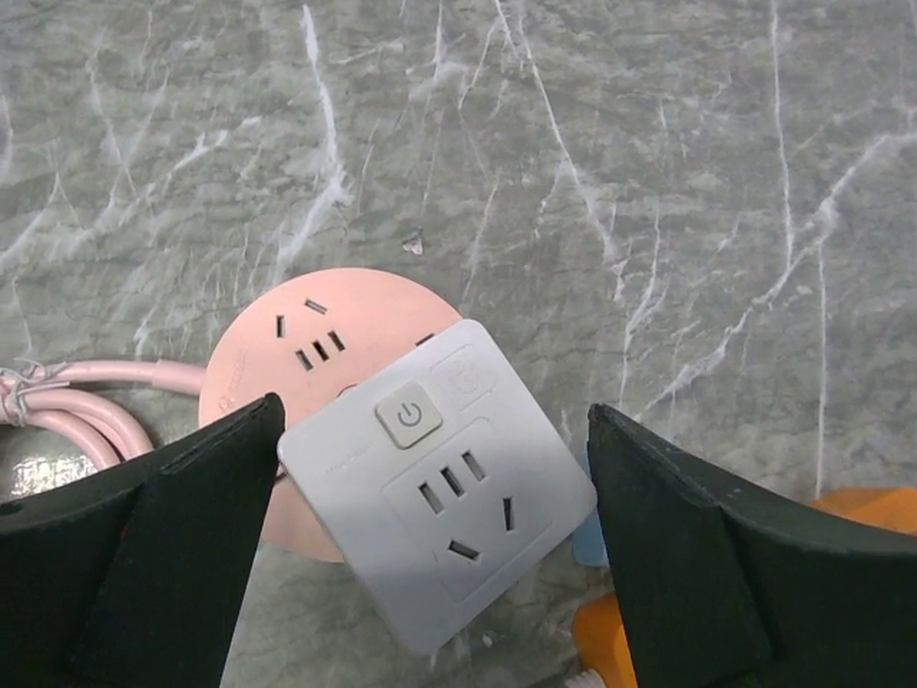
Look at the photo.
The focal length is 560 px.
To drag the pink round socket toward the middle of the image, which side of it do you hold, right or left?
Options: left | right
right
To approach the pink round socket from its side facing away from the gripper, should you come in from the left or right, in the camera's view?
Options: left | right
left
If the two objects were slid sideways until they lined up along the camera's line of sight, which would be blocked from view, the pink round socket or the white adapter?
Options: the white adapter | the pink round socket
the pink round socket
